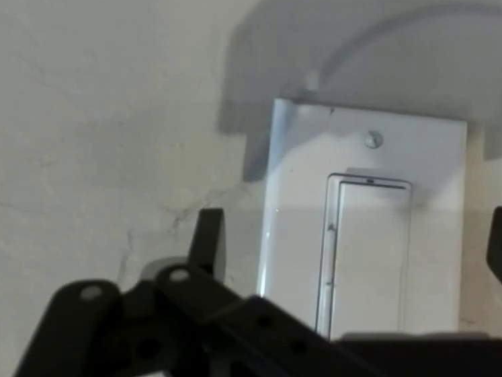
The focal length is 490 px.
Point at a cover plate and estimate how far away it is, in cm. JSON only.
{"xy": [436, 220], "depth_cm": 19.0}
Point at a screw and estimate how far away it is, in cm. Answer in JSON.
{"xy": [372, 140], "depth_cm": 19.0}
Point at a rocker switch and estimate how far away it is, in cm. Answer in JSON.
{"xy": [371, 254], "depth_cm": 18.3}
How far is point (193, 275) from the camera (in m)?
0.115
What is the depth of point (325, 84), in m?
0.198
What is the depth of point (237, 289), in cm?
18.7
